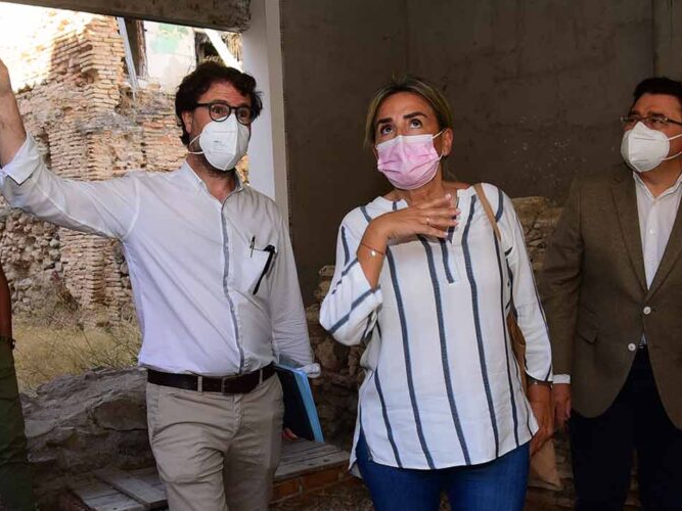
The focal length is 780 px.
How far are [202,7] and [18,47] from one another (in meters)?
8.96

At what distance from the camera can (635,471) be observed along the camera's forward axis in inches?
147

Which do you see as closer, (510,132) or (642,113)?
(642,113)

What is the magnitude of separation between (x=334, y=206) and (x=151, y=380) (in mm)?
3771

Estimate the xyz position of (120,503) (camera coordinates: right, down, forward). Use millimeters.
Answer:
(-1150, 1291, 3996)

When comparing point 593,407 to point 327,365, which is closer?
point 593,407

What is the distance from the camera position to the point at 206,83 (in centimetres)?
241

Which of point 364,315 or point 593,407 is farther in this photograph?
point 593,407

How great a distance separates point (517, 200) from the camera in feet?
16.3

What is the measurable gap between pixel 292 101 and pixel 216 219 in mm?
3501

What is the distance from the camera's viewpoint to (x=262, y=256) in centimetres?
239

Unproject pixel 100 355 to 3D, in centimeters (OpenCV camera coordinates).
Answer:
(-264, 109, 842)

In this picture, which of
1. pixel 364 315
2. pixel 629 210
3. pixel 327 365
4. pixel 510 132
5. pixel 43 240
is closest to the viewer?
pixel 364 315

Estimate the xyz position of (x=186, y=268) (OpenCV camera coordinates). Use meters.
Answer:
(-0.45, 0.04, 2.26)

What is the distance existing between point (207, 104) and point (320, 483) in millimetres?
2847

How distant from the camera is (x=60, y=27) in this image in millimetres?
12258

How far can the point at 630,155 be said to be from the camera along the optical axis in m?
2.67

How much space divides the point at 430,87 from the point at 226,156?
0.67 metres

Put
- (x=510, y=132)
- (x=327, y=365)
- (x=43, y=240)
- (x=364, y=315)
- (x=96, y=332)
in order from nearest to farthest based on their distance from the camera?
(x=364, y=315) → (x=327, y=365) → (x=510, y=132) → (x=96, y=332) → (x=43, y=240)

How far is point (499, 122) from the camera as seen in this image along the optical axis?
257 inches

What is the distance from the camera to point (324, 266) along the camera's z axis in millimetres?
5933

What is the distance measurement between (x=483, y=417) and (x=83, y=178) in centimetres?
1090

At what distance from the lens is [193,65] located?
558 inches
